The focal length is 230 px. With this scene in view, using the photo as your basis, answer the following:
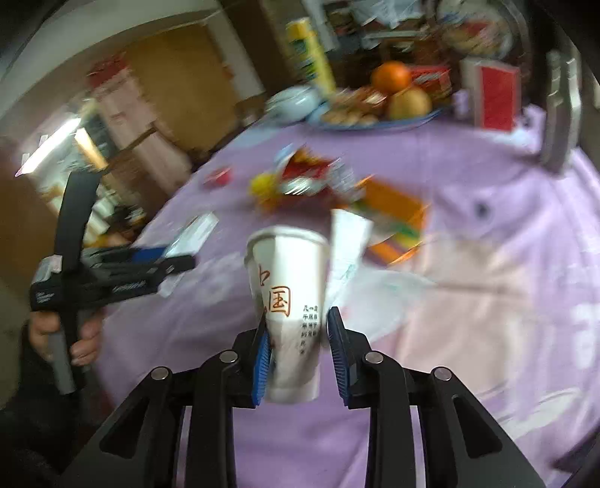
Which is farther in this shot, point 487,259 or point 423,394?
point 487,259

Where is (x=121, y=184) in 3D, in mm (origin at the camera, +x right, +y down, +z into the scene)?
(-849, -339, 810)

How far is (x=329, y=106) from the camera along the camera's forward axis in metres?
0.514

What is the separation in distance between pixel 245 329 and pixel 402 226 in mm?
182

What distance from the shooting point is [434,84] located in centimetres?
32.7

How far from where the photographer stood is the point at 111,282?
0.411 feet

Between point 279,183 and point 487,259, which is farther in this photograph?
point 279,183

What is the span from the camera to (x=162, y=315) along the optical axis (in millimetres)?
262

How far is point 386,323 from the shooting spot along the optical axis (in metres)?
0.171

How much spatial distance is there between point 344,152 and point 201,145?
6.547 feet

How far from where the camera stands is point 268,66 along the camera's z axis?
1.728m

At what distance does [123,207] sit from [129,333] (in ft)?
12.555

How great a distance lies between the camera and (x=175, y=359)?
212mm

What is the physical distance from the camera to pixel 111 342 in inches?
10.25

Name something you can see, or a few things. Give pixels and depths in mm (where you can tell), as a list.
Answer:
- crumpled white paper (346, 244)
- white paper cup (290, 300): 114 mm

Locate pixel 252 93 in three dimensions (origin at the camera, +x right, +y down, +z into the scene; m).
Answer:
(-0.529, -1.784, 2.037)

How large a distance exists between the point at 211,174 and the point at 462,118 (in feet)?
1.810
